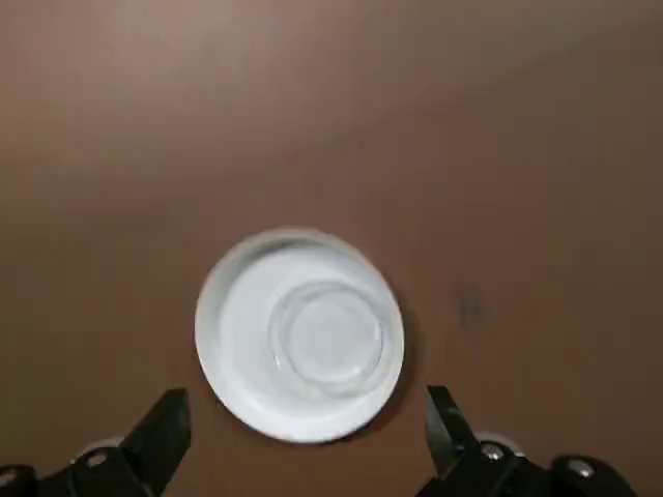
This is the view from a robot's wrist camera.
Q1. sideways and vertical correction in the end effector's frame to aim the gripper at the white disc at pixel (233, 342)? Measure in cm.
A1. 8.6 to the left, 5.7 down

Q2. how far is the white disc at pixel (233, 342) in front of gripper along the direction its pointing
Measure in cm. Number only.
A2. 21.5

